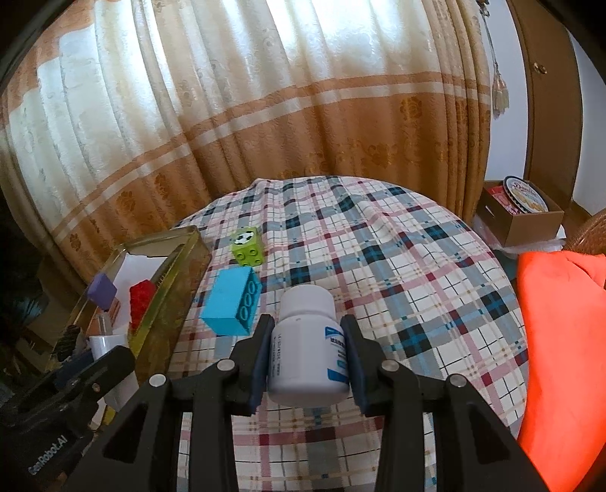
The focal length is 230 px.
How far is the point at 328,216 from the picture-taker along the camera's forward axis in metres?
0.316

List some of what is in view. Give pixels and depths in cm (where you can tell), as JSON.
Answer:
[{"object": "wicker chair", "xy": [588, 236]}, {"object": "white pill bottle", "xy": [309, 358], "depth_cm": 8.5}, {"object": "blue brick", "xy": [233, 305], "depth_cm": 19.7}, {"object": "biscuit tin", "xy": [526, 195]}, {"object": "checked cloth", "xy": [398, 273], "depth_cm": 21.0}]

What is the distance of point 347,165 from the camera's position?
59.3 centimetres

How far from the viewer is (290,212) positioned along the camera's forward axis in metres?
0.349

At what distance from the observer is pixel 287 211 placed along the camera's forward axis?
35.4 cm

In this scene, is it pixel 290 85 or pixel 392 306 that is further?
pixel 290 85

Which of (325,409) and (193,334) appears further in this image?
(193,334)

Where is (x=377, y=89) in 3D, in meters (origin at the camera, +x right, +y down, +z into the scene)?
(0.196, -0.467, 0.486)

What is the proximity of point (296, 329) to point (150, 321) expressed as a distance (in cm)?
17.2

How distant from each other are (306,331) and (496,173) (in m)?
1.152

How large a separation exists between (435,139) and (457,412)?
0.724 metres

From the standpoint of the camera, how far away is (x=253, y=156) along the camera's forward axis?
1.777ft

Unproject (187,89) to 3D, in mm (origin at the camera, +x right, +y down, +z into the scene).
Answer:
(-301, -438, 416)

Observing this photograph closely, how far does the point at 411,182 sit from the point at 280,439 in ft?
2.621

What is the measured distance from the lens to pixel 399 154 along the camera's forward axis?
64.0 cm

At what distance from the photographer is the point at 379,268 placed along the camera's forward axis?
0.730 ft

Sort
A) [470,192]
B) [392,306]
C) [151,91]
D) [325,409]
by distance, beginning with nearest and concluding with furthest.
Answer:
[325,409] < [392,306] < [151,91] < [470,192]

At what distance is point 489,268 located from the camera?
0.563 feet
